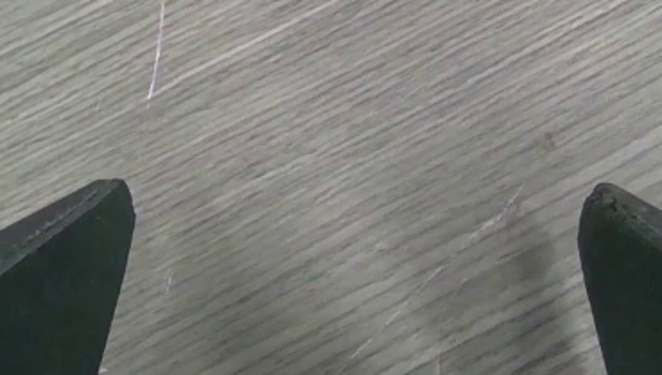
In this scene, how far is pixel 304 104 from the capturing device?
20.0 cm

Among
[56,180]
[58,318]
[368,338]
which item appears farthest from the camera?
[56,180]

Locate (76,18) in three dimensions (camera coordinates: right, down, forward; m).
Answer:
(-0.071, -0.047, 0.215)

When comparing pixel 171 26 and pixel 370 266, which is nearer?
pixel 370 266

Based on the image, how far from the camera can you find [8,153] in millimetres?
206

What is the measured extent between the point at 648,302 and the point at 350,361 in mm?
82

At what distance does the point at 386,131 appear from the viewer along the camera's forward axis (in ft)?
0.639

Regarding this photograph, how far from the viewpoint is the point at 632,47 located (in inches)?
7.59

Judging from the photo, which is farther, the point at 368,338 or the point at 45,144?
the point at 45,144

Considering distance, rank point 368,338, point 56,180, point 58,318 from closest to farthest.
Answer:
point 58,318 → point 368,338 → point 56,180

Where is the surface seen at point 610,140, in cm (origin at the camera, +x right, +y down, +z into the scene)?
(6.9, -1.1, 18.7)

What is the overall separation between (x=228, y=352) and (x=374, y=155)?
5.8 centimetres

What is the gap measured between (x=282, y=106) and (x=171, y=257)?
1.83 inches

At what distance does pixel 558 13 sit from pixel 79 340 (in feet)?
0.458

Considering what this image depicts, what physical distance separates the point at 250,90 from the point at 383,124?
1.42 inches

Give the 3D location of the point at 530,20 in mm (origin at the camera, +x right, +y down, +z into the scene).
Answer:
(52, -44, 198)

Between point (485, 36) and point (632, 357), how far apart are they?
10.1 centimetres

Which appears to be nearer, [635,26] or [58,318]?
[58,318]

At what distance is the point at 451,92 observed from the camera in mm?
196

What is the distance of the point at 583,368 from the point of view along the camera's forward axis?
17.4 centimetres

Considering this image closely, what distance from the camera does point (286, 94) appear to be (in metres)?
0.201

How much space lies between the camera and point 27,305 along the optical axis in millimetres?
110

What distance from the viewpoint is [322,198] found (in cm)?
19.2
